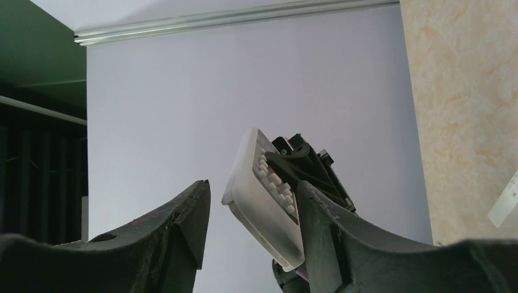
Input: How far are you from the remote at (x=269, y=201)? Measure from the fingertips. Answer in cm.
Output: 1.8
